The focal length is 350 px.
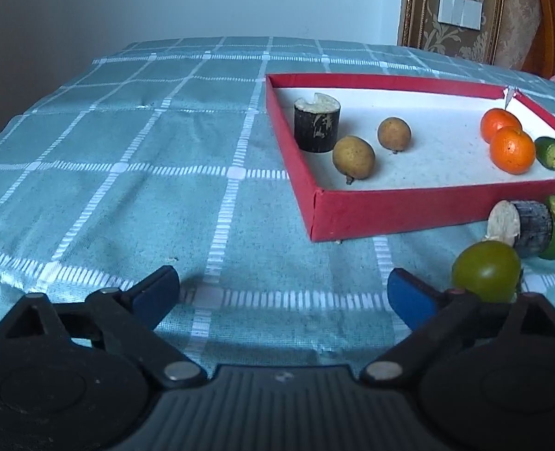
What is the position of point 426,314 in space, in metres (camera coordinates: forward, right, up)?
(0.110, 0.051, -0.032)

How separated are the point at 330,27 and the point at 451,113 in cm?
61.3

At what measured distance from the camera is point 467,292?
0.097 meters

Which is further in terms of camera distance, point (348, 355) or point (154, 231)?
point (154, 231)

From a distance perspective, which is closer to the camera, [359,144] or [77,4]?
[359,144]

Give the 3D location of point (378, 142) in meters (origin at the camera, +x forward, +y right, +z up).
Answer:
(0.268, 0.083, 0.067)

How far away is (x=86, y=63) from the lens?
2.310 feet

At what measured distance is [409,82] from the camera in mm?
322

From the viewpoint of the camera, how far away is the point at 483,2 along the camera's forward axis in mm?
733

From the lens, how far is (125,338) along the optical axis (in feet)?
0.240

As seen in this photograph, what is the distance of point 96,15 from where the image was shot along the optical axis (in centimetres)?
63.6

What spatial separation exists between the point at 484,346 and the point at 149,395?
70 millimetres

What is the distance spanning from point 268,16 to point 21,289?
2.701 ft

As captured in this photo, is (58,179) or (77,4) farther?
(77,4)

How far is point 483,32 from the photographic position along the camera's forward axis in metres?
0.798

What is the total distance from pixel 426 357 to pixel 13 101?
105.0 centimetres

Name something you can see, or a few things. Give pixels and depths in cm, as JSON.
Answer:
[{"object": "red tray", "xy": [433, 214], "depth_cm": 18.4}, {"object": "green tomato", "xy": [486, 272], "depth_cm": 13.6}, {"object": "green checked cloth", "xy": [109, 154], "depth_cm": 25.0}]

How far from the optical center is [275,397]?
5.7 centimetres
